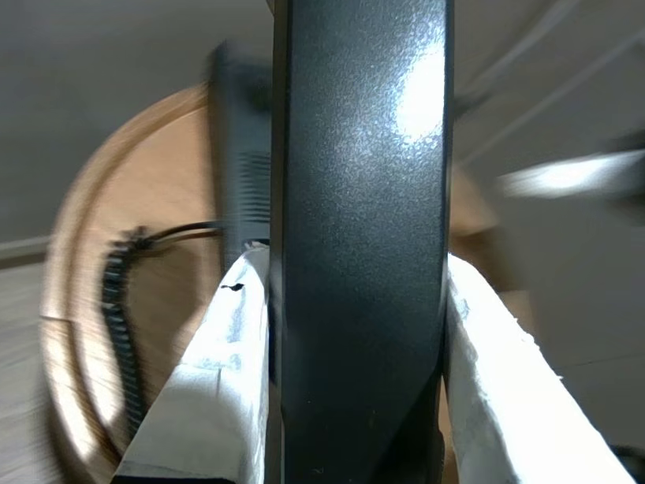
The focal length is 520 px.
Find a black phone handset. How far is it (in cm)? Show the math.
Location: (362, 236)
Opposite edges: (273, 274), (442, 278)
Size in the image = √((442 − 273)² + (278 − 274)²) = 169 px
Physical size ≈ 3.5 cm
Distance from the camera = focal length × physical size / size in the image = 520 × 3.5 / 169 = 10.8 cm
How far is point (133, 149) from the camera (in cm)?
37.8
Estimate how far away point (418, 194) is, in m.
0.106
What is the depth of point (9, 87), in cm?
45.1
